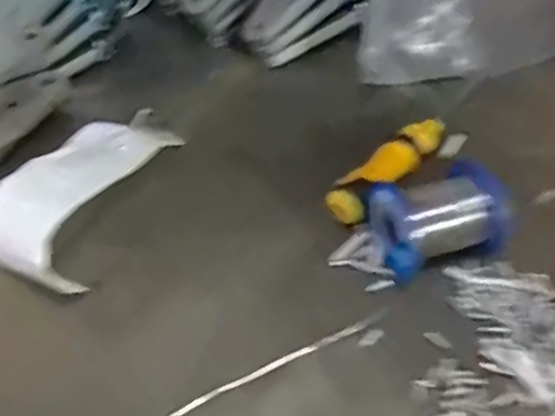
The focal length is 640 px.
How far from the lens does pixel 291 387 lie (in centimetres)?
37.5

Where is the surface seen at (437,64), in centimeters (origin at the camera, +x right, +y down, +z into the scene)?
(13.6, -12.2, 53.5)

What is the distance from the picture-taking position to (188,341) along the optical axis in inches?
15.91

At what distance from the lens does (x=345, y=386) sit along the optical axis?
1.222 ft

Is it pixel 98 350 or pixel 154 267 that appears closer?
pixel 98 350

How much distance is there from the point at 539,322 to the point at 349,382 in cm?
12.1

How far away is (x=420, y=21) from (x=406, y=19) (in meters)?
0.013

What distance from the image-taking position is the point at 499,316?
39.2cm

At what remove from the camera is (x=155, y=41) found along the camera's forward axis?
598 mm

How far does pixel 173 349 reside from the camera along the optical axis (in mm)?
399

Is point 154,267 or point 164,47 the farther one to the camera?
point 164,47

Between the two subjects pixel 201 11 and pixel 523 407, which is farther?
pixel 201 11

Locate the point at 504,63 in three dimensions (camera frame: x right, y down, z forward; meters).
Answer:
(0.198, -0.126, 0.550)

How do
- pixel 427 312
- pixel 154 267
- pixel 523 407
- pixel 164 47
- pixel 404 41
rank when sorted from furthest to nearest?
pixel 164 47
pixel 404 41
pixel 154 267
pixel 427 312
pixel 523 407

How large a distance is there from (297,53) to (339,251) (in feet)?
0.694

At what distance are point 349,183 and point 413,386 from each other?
0.140 m

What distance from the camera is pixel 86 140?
457mm

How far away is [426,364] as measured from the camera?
37.6 centimetres

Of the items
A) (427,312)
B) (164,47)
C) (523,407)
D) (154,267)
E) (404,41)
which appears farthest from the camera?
(164,47)

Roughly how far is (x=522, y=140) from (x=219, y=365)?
0.288 meters

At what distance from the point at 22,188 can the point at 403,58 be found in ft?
1.026

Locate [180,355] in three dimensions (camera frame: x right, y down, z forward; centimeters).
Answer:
(-6.0, 9.2, 40.1)

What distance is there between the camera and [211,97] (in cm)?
55.1
